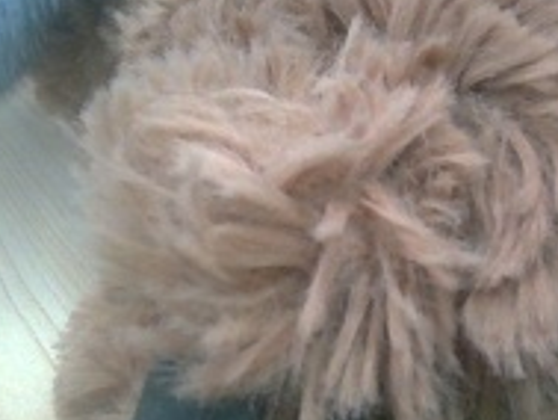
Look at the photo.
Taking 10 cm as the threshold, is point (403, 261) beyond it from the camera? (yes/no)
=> no
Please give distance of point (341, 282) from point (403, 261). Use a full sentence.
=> In the real scene, point (341, 282) and point (403, 261) are separated by 0.7 cm, point to point.
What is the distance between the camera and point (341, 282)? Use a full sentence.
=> Relative to the camera, point (341, 282) sits at a depth of 7.0 cm.
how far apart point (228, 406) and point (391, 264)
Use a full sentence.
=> The 3D distance between point (228, 406) and point (391, 264) comes to 2.3 cm.
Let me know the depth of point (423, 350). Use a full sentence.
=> Seen from the camera, point (423, 350) lies at a depth of 6.7 cm.
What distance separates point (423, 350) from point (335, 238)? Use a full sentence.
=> The actual distance between point (423, 350) and point (335, 238) is close to 1.6 cm.
